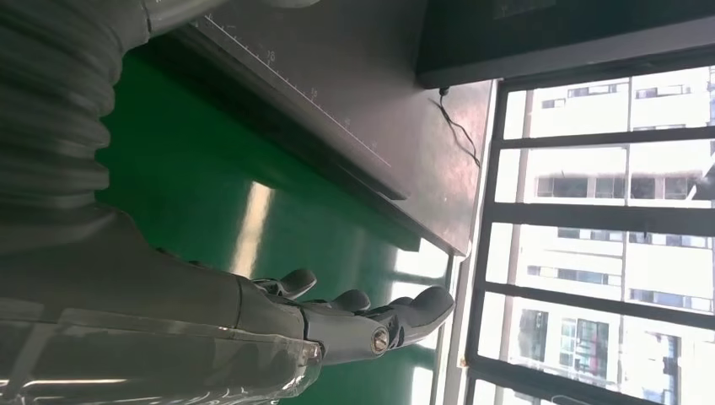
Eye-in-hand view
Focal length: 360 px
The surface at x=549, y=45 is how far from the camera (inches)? That's 14.2 in.
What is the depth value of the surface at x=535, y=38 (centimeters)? Its depth is about 37.0 cm.
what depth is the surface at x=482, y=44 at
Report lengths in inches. 15.8 in or so.
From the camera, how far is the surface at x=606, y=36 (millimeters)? The camera is 333 mm from the surface at x=606, y=36.
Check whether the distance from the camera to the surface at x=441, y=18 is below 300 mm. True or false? False.
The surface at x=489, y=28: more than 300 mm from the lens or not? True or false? True.
